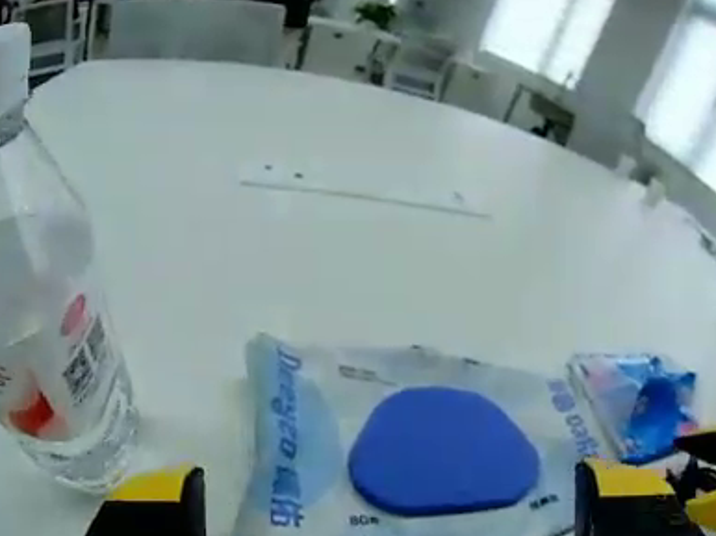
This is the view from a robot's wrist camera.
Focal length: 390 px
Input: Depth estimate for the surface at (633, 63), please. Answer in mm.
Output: 2013 millimeters
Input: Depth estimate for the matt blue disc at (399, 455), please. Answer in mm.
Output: 178 millimeters
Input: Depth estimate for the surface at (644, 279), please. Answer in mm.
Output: 483 millimeters
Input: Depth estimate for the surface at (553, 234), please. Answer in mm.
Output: 484 millimeters
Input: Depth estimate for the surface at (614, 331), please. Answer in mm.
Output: 344 millimeters
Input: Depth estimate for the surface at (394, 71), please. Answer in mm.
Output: 2771 millimeters
